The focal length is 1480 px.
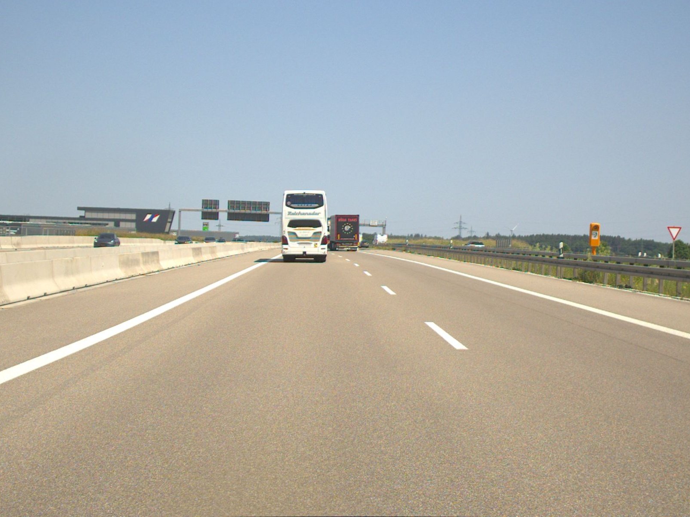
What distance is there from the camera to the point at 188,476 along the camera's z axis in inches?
366

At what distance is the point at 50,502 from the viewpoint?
27.5 feet

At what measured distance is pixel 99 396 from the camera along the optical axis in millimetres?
13791

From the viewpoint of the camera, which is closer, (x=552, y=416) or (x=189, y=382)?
(x=552, y=416)

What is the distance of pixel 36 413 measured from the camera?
12.4 metres

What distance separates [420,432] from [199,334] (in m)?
11.2

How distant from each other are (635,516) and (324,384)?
7.24 meters

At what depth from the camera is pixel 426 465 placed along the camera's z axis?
9841mm

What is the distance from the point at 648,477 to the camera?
373 inches

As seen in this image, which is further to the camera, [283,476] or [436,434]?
[436,434]

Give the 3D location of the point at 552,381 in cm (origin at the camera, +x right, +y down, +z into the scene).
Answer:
(216, 128, 1541)

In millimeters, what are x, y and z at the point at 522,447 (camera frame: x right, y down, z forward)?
(1276, 1352, 10645)

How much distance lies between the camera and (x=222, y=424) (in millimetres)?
11859

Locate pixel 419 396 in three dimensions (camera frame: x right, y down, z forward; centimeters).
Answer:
(70, 129, 1393)

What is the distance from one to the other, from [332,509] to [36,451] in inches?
115

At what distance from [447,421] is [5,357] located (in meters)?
7.42

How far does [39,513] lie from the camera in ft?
26.6

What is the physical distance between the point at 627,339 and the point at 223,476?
13.8 meters

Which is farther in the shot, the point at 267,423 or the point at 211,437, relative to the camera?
the point at 267,423

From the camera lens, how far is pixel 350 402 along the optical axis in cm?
1340

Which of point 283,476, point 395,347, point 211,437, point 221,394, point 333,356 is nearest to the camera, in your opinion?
point 283,476

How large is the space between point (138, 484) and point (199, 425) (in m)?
2.84

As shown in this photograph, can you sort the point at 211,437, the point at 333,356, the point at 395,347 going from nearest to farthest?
the point at 211,437 → the point at 333,356 → the point at 395,347
